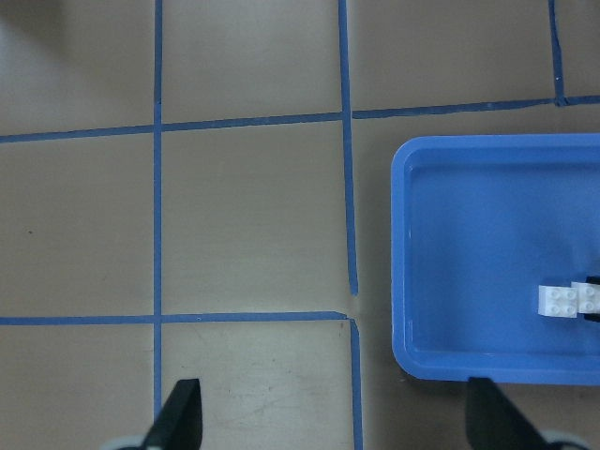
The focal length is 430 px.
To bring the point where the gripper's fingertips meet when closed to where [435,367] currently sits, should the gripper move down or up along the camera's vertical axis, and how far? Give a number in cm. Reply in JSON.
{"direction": "down", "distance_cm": 9.5}

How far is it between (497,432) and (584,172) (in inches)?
18.43

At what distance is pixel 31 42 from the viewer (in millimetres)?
592

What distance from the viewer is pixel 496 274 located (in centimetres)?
49.3

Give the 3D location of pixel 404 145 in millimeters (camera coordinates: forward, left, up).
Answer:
(487, -113, 88)

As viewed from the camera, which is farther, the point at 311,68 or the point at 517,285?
the point at 311,68

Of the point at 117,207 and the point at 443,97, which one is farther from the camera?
the point at 117,207

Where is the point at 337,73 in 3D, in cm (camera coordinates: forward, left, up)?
(53.8, -4.2, 18.7)

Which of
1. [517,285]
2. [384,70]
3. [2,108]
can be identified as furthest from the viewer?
[2,108]

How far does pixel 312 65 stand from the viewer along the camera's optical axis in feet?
1.78

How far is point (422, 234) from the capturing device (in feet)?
1.66

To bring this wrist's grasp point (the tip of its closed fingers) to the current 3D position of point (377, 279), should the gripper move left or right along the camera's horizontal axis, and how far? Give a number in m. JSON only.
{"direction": "right", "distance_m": 0.074}

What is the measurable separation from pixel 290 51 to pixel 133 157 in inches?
9.55

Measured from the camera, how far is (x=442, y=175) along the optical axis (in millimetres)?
509

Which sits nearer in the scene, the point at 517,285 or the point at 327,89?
the point at 517,285

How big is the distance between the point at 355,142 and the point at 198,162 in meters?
0.20

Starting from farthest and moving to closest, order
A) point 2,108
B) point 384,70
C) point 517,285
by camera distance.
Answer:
point 2,108, point 384,70, point 517,285

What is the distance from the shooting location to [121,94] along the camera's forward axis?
22.42 inches

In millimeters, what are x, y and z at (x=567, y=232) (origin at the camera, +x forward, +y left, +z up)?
(487, -297, -9)

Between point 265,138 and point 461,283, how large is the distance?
0.29 metres

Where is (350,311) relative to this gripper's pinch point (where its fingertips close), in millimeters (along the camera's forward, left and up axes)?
(350, -42, -44)

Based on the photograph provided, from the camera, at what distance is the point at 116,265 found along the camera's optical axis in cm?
55.0

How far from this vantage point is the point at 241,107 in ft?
1.80

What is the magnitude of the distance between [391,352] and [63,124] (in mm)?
512

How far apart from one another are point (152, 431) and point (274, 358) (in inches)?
16.43

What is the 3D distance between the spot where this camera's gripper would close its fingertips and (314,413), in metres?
0.38

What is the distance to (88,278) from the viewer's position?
553 millimetres
